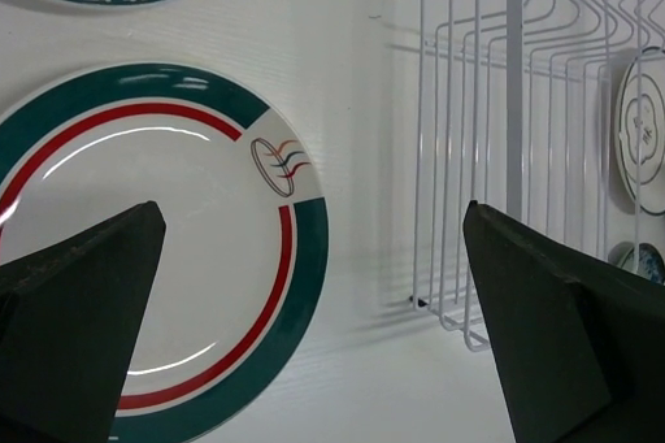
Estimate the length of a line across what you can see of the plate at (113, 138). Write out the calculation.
Actual size ≈ 19.9 cm
Edges: (6, 114), (281, 368)
Apparent size = √((281 - 6)² + (368 - 114)²) = 374 px
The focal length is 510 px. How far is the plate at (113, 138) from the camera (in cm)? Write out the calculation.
Depth = focal length · actual size / apparent size = 510 · 19.9 / 374 = 27.1 cm
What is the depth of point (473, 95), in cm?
43.0
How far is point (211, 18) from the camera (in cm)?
29.3
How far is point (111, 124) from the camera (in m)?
0.257
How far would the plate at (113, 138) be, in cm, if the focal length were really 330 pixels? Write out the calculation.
Depth = focal length · actual size / apparent size = 330 · 19.9 / 374 = 17.6 cm
